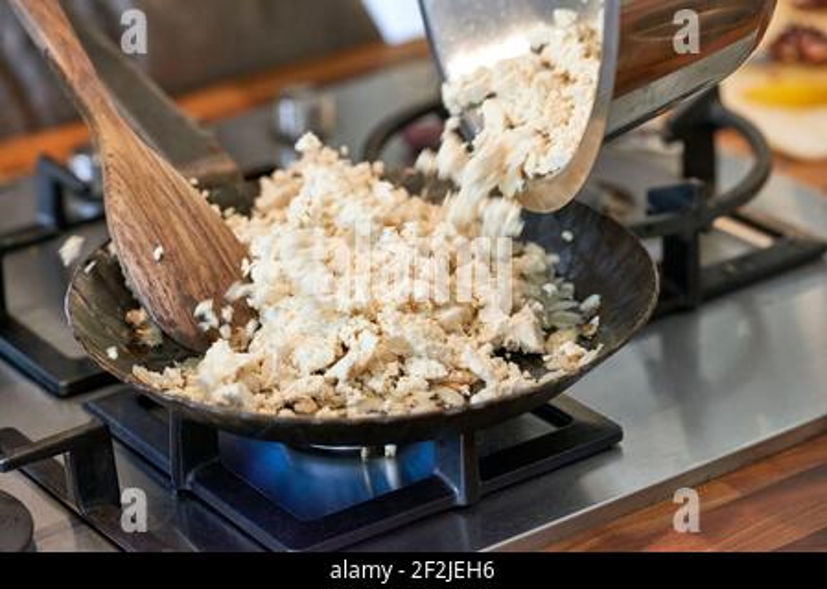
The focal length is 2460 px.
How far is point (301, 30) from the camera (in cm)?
193.8
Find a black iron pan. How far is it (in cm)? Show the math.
Pixel: (581, 264)
Opposite edges: (105, 369), (652, 308)
Size in pixels = sqrt((652 - 105)^2 + (369 - 308)^2) = 550 px
Physical size: about 27.4 cm
Distance = focal length * physical size / size in pixels = 2460 * 27.4 / 550 = 122.6 cm
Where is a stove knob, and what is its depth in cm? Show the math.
Pixel: (304, 113)
Opposite edges: (275, 118), (334, 109)
Size in pixels = sqrt((334 - 275)^2 + (118 - 109)^2) = 60 px
Physical size: about 4.0 cm
Distance = focal length * physical size / size in pixels = 2460 * 4.0 / 60 = 164.0 cm
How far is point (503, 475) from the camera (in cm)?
118.6
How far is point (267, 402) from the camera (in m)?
1.15
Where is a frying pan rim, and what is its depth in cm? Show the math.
Pixel: (363, 422)
Opposite edges: (109, 372), (645, 323)
Size in pixels = sqrt((645 - 109)^2 + (372 - 323)^2) = 538 px
Physical size: about 24.3 cm
Distance = focal length * physical size / size in pixels = 2460 * 24.3 / 538 = 111.1 cm
